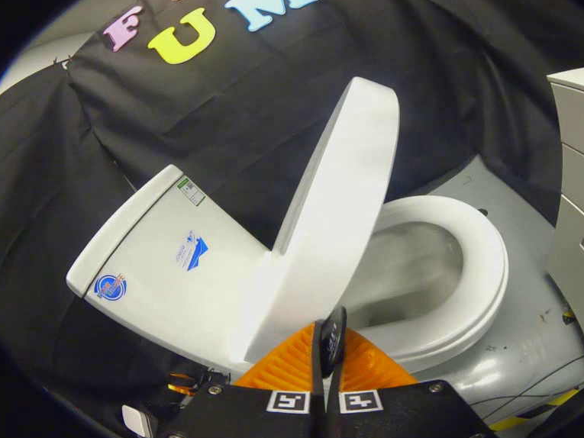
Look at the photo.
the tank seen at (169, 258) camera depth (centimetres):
36.8
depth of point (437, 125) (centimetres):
83.1
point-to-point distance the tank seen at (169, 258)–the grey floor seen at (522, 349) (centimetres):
68.9
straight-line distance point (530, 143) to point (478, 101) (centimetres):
30.3
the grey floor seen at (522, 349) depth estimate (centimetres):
26.2
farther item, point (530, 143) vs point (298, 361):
point (530, 143)
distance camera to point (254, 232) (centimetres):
112.3
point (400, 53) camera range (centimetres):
69.0
